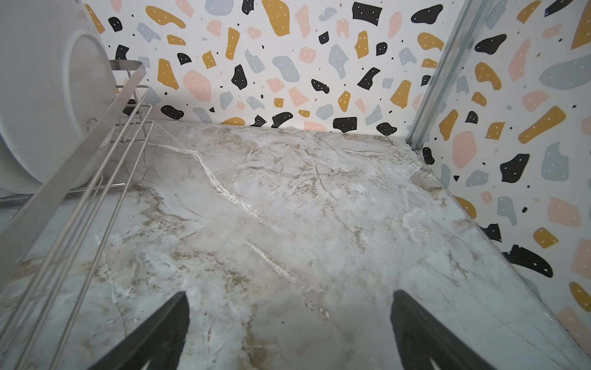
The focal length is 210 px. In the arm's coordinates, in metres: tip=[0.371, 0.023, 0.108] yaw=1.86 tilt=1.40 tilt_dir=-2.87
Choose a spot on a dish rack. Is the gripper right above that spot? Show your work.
Dish rack: at (52, 191)
Going straight down, the gripper lands at: (279, 369)
Gap right in the image ≈ -0.133 m
Gap up in the image ≈ 0.046 m
Image right, in the arm's axes = (cos(yaw), sin(yaw)) = (cos(1.86), sin(1.86)) = (-0.285, 0.958)
Image up, in the arm's axes = (-sin(yaw), cos(yaw)) = (-0.958, -0.285)
Move = gap right × image right + gap up × image up = -0.133 × (-0.285, 0.958) + 0.046 × (-0.958, -0.285) = (-0.006, -0.141) m
Target = tip + move = (0.371, 0.023) + (-0.006, -0.141) = (0.365, -0.118) m
Length of the move = √((-0.006)² + (-0.141)²) = 0.141 m
Lined up (within 0.02 m)? 0.141 ≥ 0.02, so no
